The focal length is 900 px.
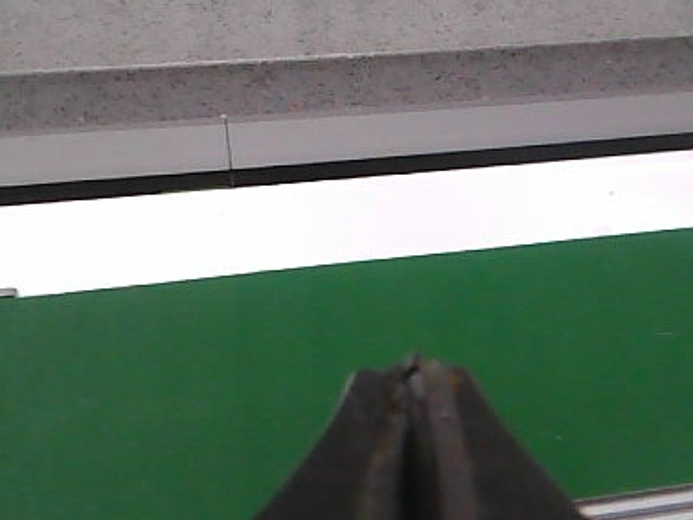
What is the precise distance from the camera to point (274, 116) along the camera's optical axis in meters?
0.58

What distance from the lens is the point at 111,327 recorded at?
16.26 inches

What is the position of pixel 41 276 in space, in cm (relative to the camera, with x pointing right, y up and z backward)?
(-17.8, -0.9, -54.4)

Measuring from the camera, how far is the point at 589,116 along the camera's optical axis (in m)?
0.61

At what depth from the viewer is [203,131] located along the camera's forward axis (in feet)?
1.92

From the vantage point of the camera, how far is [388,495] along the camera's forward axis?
0.09 meters

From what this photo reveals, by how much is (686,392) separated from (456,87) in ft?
0.89

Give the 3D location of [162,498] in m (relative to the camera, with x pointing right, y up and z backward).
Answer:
(-0.067, -0.088, -0.344)

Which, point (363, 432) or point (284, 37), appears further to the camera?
point (284, 37)

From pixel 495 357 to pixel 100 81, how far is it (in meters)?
0.30

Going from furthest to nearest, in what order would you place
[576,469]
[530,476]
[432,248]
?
[432,248] > [576,469] > [530,476]

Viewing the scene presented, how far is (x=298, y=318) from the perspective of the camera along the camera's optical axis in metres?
0.41

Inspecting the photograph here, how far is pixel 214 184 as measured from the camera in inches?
24.19

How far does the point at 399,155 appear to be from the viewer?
618 mm

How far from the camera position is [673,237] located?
17.72 inches

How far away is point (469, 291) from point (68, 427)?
184 millimetres

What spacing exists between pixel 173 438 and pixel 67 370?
0.06 metres

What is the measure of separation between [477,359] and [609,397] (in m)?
0.06

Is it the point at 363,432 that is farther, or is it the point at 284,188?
the point at 284,188

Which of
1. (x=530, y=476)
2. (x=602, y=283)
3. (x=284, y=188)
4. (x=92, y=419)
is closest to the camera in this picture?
(x=530, y=476)

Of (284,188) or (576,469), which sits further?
(284,188)

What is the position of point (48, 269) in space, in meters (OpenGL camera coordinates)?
(-0.175, -0.005, -0.548)

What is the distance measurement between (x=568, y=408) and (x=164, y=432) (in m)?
0.16
